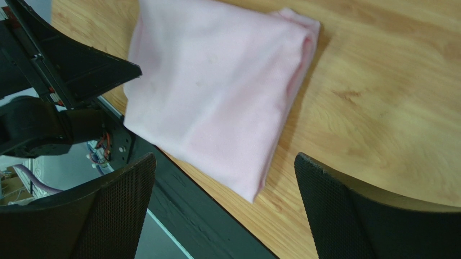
What is the remaining forward travel for the fingers to reach the pink cloth seen at x=223, y=55 (cm)? No need to be exact.
Answer:
14 cm.
